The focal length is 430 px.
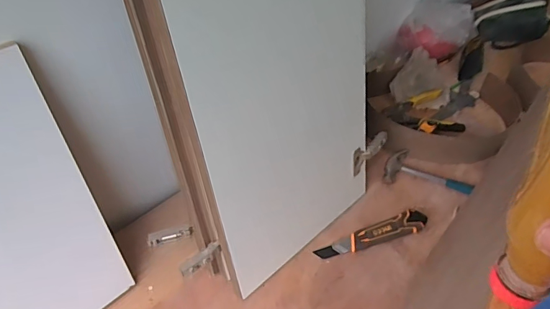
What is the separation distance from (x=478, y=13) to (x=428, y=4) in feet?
0.918

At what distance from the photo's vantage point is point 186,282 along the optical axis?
0.742 meters

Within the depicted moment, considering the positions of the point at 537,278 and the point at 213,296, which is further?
the point at 213,296

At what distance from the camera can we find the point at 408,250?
82.5 centimetres

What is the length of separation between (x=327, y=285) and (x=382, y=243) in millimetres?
136

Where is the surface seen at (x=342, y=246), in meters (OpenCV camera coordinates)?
(0.126, 0.172, 0.810)

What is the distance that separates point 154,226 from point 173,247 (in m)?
0.058

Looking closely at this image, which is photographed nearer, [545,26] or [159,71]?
[159,71]

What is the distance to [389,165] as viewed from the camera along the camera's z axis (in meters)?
0.947

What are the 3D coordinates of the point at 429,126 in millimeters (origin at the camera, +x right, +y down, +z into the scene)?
(344, -63, 965)

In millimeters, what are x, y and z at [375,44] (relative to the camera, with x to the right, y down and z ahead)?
(286, -314, 1239)

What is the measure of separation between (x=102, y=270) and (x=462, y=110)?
0.903m

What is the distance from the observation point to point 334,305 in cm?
73.4

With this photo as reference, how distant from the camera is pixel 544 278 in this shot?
0.241 meters

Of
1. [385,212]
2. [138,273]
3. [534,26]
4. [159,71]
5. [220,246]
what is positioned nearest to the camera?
[159,71]

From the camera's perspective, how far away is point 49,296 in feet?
2.098

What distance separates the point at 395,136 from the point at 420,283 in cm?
35.3

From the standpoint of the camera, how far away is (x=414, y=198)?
2.961ft

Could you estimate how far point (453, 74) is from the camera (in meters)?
1.204

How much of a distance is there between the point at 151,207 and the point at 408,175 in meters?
0.537

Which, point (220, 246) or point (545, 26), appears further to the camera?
point (545, 26)

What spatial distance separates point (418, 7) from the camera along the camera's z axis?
1.205m

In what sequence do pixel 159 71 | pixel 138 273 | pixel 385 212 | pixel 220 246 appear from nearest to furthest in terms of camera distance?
pixel 159 71 < pixel 220 246 < pixel 138 273 < pixel 385 212
